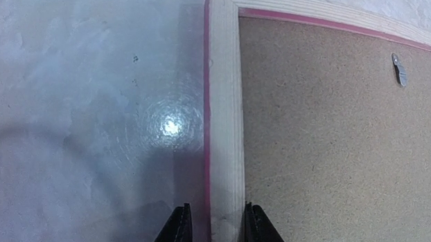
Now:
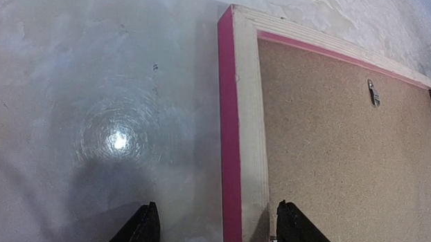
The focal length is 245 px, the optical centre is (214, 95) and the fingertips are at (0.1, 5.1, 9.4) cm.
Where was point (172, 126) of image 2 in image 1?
[152, 116]
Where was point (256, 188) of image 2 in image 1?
[228, 184]
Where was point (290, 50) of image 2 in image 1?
[286, 26]
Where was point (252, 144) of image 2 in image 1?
[225, 135]
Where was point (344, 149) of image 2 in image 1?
[356, 138]
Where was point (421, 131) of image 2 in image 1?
out of view
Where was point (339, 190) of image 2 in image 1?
[346, 187]
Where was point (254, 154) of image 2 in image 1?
[226, 145]
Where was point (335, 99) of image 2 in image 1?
[346, 79]
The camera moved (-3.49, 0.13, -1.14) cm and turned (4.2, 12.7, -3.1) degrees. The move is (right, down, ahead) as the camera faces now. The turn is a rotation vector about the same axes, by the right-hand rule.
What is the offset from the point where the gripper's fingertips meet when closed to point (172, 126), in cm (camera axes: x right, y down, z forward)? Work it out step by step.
In image 1: (152, 116)
Lens distortion: small
Without the rotation = (152, 116) rotated by (-4.2, -12.7, 3.1) degrees = (87, 132)
Shift in x = 87 - 172 = -85 px
Pixels from centre = 87 - 214 = -127 px
Depth = (focal length × move right - pixels from centre × move ahead) / shift = (245 × (-3.49) - (-127) × (-1.14)) / (-85) = (-855.05 - 144.78) / (-85) = -999.83 / (-85) = 11.8 cm
Right of the camera = (x - centre x) × depth / focal length = (172 - 214) × 11.8 / 245 = -2.0 cm
Down from the camera = (y - centre y) × depth / focal length = (126 - 95) × 11.8 / 245 = 1.5 cm
From the fingertips = (right, down, depth) - fingertips = (-2.0, 1.5, 11.8) - (0.1, 5.1, 9.4) = (-2.1, -3.6, 2.4) cm
If I closed now, would that point be between the fingertips? no
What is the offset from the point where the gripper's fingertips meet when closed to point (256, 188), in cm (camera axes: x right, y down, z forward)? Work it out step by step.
In image 1: (228, 184)
Lens distortion: small
Without the rotation = (228, 184) rotated by (-4.2, -12.7, 3.1) degrees = (167, 206)
Shift in x = 167 - 256 = -89 px
Pixels from centre = 167 - 214 = -47 px
Depth = (focal length × move right - pixels from centre × move ahead) / shift = (245 × (-3.49) - (-47) × (-1.14)) / (-89) = (-855.05 - 53.58) / (-89) = -908.63 / (-89) = 10.2 cm
Right of the camera ≈ 1.9 cm
Down from the camera ≈ 4.1 cm
From the fingertips = (right, down, depth) - fingertips = (1.9, 4.1, 10.2) - (0.1, 5.1, 9.4) = (1.8, -1.0, 0.8) cm
If I closed now, would that point be between the fingertips? maybe
